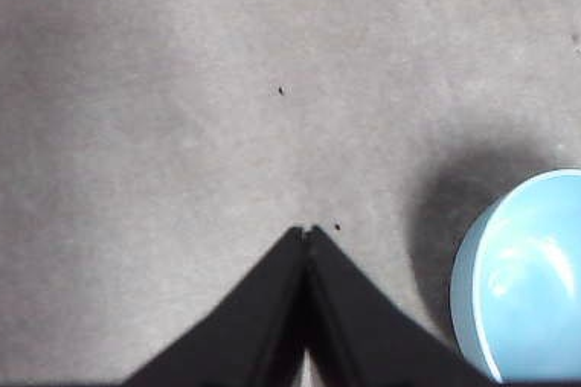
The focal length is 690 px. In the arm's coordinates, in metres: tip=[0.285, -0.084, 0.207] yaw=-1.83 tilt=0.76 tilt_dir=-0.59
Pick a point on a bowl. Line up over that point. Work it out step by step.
Bowl: pixel (575, 279)
Where the gripper would land: (172, 330)
Offset right in the picture ≈ 0.209 m
Offset up in the picture ≈ 0.027 m
Picture right, in the arm's axes = (cos(yaw), sin(yaw)) = (cos(-1.83), sin(-1.83)) = (-0.256, -0.967)
Picture up, in the arm's axes = (-sin(yaw), cos(yaw)) = (0.967, -0.256)
Move = offset right × picture right + offset up × picture up = 0.209 × (-0.256, -0.967) + 0.027 × (0.967, -0.256) = (-0.027, -0.209) m
Goal = tip + move = (0.285, -0.084) + (-0.027, -0.209) = (0.258, -0.293) m
Distance to move = √((-0.027)² + (-0.209)²) = 0.211 m
Lined up already (within 0.02 m)? 0.211 ≥ 0.02, so no
